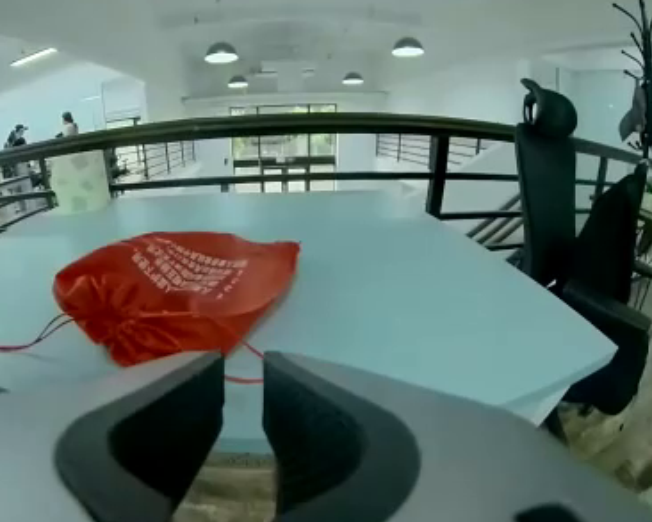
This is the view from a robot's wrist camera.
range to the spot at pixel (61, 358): 7.2 in.
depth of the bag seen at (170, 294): 11.0 in.
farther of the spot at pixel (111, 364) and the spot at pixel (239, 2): The spot at pixel (239, 2).
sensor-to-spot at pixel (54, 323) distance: 8.5 in.
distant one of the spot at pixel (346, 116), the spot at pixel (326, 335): The spot at pixel (346, 116).
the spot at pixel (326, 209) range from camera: 27.9 in.
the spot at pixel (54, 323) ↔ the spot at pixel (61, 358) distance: 2.8 in.
